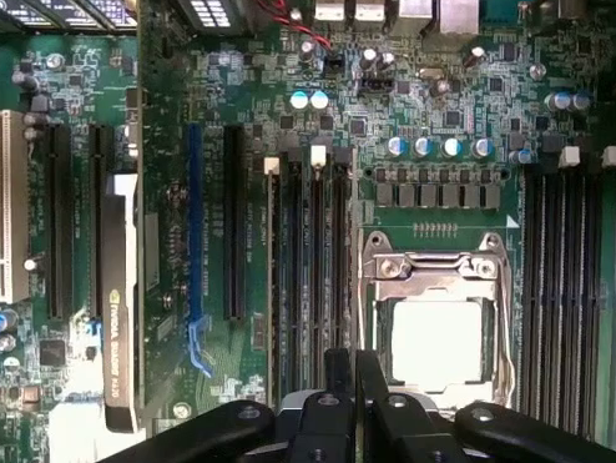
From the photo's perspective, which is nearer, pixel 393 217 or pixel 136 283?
pixel 136 283

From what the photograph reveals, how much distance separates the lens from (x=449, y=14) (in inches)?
7.89

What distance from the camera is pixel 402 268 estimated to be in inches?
9.18

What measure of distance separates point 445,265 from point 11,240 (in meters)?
0.198

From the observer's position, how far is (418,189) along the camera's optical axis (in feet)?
0.764

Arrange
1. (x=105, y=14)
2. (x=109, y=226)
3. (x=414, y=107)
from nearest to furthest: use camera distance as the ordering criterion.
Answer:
1. (x=109, y=226)
2. (x=105, y=14)
3. (x=414, y=107)

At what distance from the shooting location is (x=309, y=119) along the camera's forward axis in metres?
0.231

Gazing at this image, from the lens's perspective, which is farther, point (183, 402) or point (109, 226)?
point (183, 402)

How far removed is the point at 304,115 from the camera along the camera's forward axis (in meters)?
0.230

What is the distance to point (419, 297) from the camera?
233mm

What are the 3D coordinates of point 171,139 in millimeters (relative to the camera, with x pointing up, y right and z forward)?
(36, -53, 191)

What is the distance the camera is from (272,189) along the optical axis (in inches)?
8.28

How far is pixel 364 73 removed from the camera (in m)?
0.229

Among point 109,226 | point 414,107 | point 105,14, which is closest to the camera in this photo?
point 109,226

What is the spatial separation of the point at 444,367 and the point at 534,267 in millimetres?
65

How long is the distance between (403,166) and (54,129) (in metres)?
0.161

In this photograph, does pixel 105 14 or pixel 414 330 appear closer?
pixel 105 14

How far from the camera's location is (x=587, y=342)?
0.238 m

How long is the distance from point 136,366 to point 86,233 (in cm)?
9.1

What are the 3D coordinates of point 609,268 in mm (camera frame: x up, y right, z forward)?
(-19, 149, 240)

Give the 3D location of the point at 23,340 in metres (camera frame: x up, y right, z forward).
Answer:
(-0.051, -0.135, 0.235)

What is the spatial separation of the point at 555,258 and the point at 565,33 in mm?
110

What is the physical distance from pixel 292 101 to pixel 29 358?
174mm
